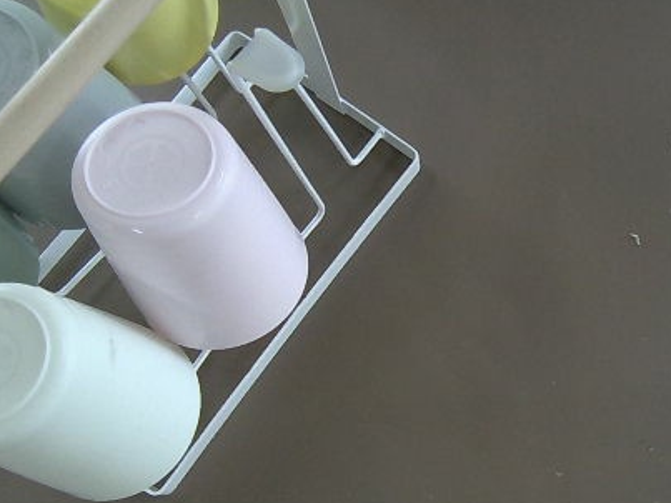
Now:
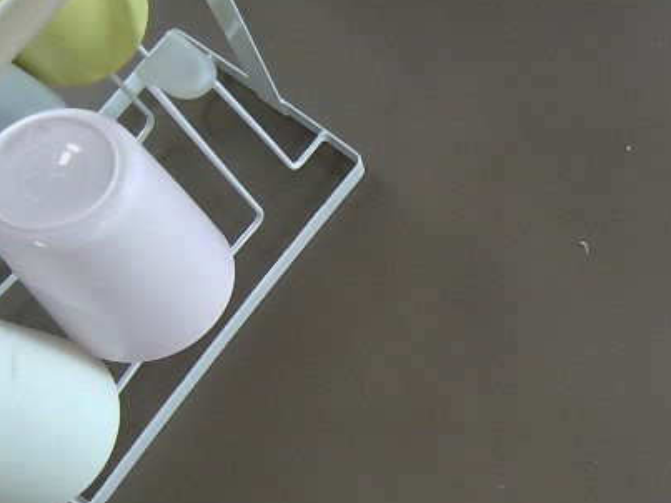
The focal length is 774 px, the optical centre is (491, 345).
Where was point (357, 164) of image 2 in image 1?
[413, 160]
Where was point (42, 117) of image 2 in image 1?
[139, 110]
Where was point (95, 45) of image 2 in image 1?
[172, 45]
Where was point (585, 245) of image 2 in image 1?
[636, 237]
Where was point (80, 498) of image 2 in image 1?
[154, 485]
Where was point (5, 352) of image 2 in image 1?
[104, 336]
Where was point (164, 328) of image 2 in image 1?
[245, 316]
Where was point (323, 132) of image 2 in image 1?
[381, 129]
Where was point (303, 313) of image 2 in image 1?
[363, 306]
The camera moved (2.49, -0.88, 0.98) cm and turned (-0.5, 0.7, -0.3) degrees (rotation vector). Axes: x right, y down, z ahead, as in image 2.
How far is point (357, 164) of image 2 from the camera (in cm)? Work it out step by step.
In image 1: (413, 160)
Lens distortion: small
Without the rotation = (413, 160) rotated by (0.5, -0.7, 0.3) degrees = (404, 152)
Parallax in x = 404 − 357 = 47 px
Pixels from centre = 404 − 491 = -87 px
Depth = (focal length × move right − pixels from centre × move ahead) / parallax = (774 × 2.49 − (-87) × 0.98) / 47 = (1927.26 − (-85.26)) / 47 = 2012.52 / 47 = 42.8 cm
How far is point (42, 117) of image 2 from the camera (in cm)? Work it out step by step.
In image 1: (139, 110)
Lens distortion: small
Without the rotation = (139, 110) rotated by (0.5, -0.7, 0.3) degrees = (128, 99)
Parallax in x = 128 − 42 = 86 px
Pixels from centre = 128 − 491 = -363 px
Depth = (focal length × move right − pixels from centre × move ahead) / parallax = (774 × 2.49 − (-363) × 0.98) / 86 = (1927.26 − (-355.74)) / 86 = 2283 / 86 = 26.5 cm
